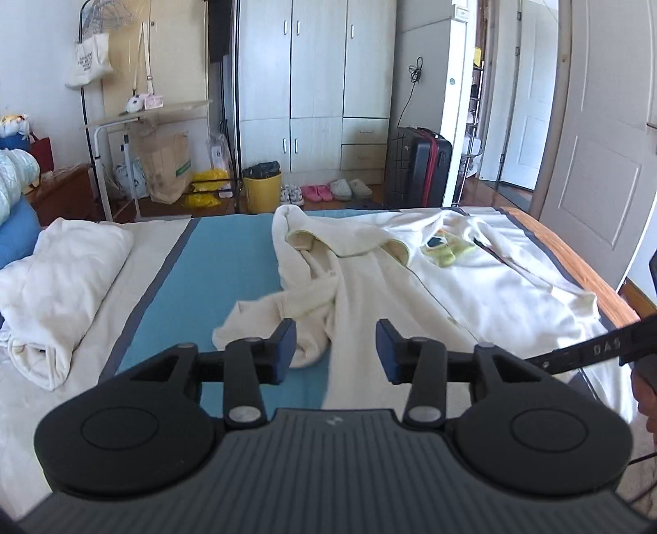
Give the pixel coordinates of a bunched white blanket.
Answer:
[61, 287]

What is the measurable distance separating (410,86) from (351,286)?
70.03 inches

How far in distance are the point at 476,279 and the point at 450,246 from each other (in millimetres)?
117

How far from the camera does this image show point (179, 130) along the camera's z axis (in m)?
1.68

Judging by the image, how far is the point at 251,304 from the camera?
379mm

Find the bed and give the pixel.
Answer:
(230, 263)

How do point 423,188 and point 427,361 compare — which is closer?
point 427,361

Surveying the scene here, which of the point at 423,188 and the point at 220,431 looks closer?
the point at 220,431

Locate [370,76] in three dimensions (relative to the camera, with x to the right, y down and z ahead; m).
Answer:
(0.247, -1.253, 1.824)

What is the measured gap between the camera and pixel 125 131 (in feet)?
4.17

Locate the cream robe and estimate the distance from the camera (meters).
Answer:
[410, 295], 0.436 meters

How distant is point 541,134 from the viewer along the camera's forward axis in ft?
7.88

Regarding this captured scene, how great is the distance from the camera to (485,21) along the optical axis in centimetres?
205.4

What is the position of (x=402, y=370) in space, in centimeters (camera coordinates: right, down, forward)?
(2.2, 3.6, 9.4)

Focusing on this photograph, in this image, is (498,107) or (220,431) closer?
(220,431)

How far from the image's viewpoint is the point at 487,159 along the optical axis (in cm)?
279.8

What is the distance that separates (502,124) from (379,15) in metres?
1.76

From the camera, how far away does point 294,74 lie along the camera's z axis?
1661 millimetres

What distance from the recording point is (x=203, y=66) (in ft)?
4.97

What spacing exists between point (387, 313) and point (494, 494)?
14.61 inches
